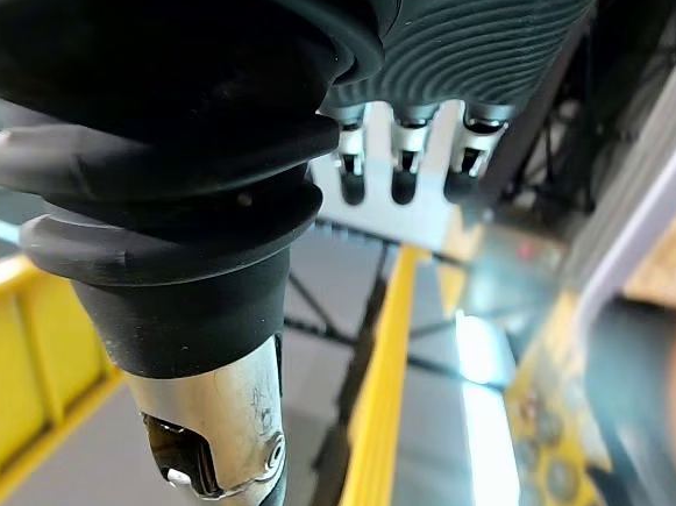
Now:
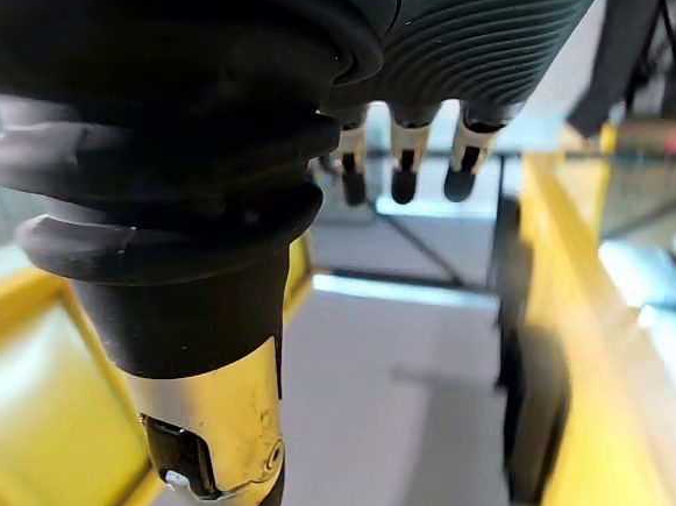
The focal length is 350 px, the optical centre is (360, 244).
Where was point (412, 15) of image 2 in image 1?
on the gripper
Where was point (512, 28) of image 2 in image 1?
on the gripper
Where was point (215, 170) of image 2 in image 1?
on the gripper
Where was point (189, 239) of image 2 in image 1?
on the gripper
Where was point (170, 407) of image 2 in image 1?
on the gripper
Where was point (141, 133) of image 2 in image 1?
on the gripper
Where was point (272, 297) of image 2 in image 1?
on the gripper
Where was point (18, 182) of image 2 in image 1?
on the gripper
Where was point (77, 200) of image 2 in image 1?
on the gripper
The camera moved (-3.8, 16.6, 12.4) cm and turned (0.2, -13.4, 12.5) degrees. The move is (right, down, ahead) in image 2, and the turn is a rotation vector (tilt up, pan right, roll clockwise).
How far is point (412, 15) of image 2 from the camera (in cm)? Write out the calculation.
Match in image 1: it moves with the camera, so can't triangulate
Depth by eye: about 6.4 cm
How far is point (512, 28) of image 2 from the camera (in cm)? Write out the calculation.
Match in image 1: it moves with the camera, so can't triangulate
Depth by eye: about 6.8 cm
